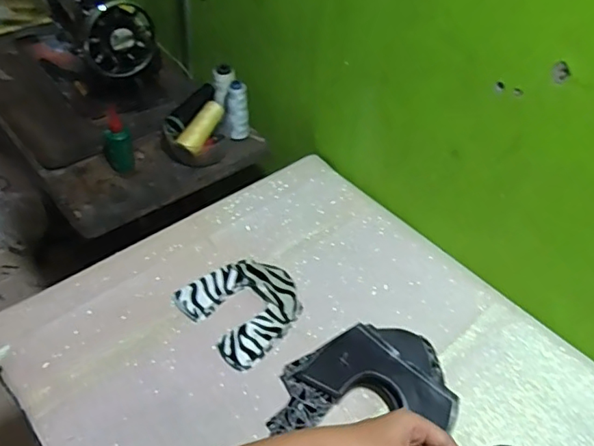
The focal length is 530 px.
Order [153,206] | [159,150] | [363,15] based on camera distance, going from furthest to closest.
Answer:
[159,150], [153,206], [363,15]

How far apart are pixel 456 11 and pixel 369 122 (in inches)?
9.79

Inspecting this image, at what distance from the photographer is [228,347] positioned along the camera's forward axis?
687 mm

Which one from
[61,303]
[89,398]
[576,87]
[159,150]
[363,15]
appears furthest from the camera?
[159,150]

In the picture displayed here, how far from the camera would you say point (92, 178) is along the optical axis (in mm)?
924

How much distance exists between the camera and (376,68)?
0.819m

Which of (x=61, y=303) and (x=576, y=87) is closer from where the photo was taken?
(x=576, y=87)

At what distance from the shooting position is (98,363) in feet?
2.234

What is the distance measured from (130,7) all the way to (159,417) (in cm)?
69.1

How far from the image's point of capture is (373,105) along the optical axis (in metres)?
0.849

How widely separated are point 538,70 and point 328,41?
0.399 m

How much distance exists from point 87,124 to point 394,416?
79.6cm

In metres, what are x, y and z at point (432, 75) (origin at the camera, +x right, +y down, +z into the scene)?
(0.187, -0.204, 0.727)

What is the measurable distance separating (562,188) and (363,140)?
352 millimetres

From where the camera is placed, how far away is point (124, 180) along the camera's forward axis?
94.1 cm

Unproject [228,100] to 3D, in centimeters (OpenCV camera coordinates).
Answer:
(-12.9, -22.9, 98.7)

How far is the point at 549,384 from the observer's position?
68.6cm

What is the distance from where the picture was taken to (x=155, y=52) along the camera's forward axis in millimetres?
1005

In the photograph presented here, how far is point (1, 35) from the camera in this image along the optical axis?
3.950 ft

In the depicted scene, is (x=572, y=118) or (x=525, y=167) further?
(x=525, y=167)

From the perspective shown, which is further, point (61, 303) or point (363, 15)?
point (363, 15)

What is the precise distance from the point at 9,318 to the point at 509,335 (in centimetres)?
68.1

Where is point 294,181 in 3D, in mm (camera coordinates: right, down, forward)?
(-4, -75, 948)
